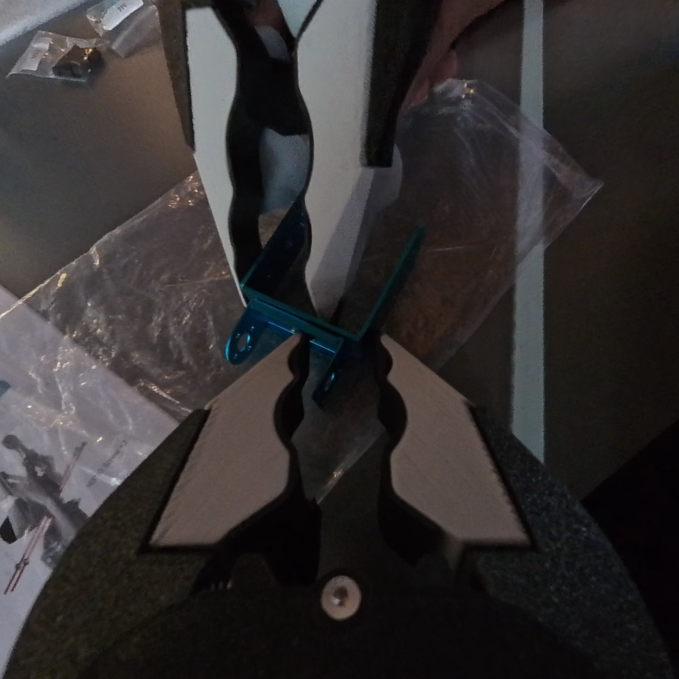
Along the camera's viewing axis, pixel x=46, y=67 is 254 mm out.
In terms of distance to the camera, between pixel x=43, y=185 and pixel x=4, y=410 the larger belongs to pixel x=43, y=185.
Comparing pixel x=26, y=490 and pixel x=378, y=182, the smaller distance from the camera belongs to pixel x=378, y=182.
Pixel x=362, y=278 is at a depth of 175 mm.
